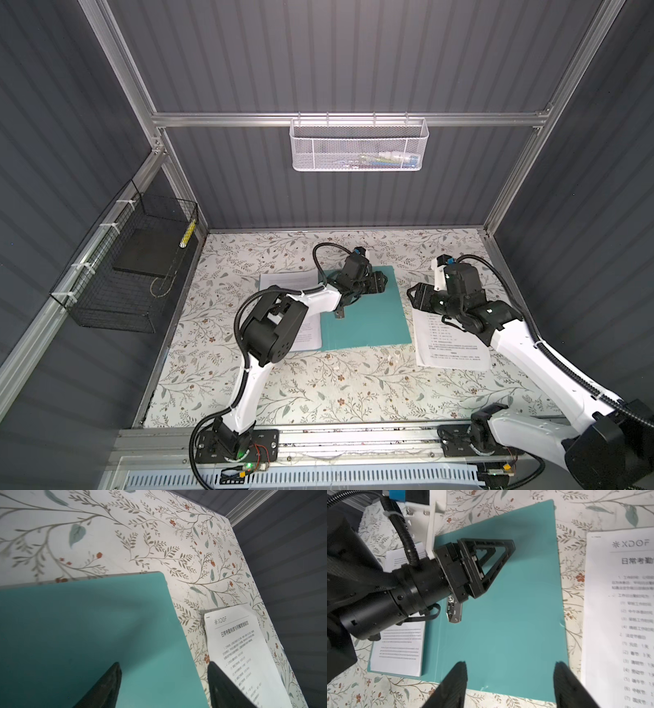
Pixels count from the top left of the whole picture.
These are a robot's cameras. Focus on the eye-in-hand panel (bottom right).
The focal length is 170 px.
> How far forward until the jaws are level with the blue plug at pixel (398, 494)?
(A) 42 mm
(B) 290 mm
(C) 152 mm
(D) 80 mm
(C)
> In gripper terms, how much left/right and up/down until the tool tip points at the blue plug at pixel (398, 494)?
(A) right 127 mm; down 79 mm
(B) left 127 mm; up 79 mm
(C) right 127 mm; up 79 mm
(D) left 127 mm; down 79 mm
(B)
